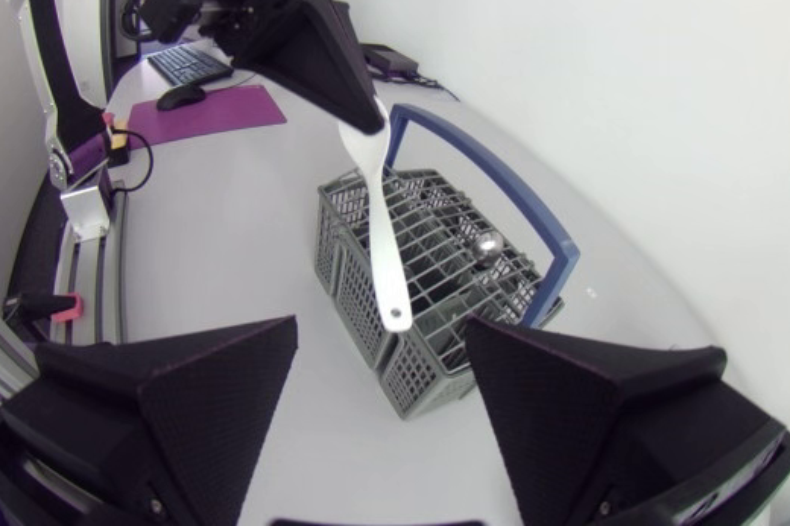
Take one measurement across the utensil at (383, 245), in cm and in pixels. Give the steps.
Real span: about 10.7 cm
Endpoints: (365, 135), (398, 330)
Span in the image = sqrt((398 - 365)^2 + (330 - 135)^2) = 198 px
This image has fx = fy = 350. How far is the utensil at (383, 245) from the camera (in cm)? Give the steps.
Depth = focal length * real span / span in the image = 350 * 10.7 / 198 = 18.9 cm
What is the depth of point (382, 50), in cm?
109.3
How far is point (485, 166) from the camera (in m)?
0.231
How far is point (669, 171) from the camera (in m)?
0.525
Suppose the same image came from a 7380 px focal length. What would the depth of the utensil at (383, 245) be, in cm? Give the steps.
Depth = focal length * real span / span in the image = 7380 * 10.7 / 198 = 398.8 cm
